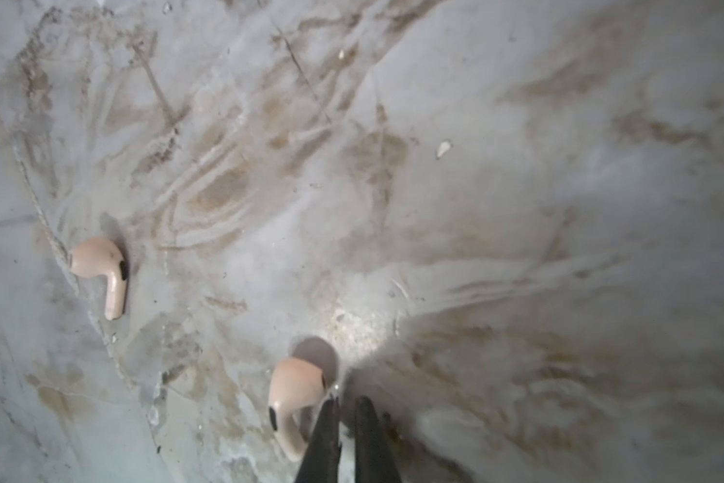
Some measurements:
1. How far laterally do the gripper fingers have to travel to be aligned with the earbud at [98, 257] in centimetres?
9.5 to the left
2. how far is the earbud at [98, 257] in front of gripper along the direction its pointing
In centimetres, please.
4.7
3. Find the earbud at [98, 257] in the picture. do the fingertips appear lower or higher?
lower
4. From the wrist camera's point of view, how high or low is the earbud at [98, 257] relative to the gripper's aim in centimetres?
2.2 up
